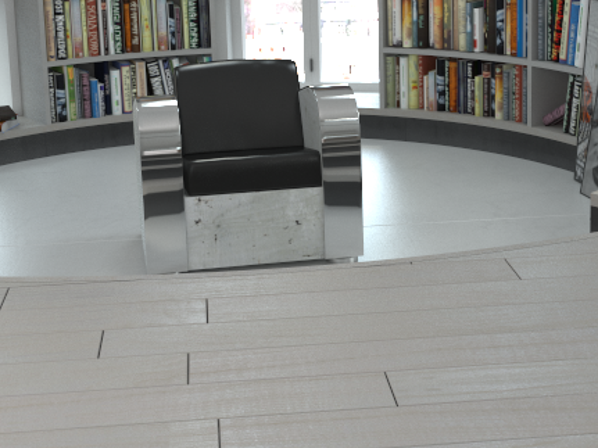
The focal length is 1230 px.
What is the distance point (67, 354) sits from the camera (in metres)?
2.15

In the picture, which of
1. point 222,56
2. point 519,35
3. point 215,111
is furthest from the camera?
point 222,56

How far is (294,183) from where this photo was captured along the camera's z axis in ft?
15.1

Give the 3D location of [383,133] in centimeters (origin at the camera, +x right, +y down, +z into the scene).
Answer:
(46, -49, 670)

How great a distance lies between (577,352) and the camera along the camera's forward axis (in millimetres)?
2081

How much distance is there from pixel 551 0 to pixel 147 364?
4.28 metres

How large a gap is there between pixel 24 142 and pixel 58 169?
327mm

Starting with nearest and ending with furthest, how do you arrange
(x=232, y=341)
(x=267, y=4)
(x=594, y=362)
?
(x=594, y=362) < (x=232, y=341) < (x=267, y=4)

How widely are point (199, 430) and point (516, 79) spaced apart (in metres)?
4.61

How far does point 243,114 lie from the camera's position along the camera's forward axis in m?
4.94

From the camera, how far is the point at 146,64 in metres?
6.76

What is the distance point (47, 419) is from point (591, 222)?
2185 mm

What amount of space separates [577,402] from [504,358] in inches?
7.6

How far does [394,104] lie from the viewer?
6682 mm

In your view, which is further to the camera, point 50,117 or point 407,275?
point 50,117

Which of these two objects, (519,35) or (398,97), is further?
(398,97)

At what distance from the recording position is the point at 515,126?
620cm

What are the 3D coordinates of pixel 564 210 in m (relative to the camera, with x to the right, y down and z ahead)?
(1.14, -0.06, 5.32)

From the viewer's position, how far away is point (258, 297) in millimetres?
2384

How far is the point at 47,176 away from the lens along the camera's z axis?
616 cm

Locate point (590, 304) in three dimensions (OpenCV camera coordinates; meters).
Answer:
(0.54, 0.15, 2.29)

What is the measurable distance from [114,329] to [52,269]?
2.59 meters

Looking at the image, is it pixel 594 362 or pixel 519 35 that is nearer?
pixel 594 362
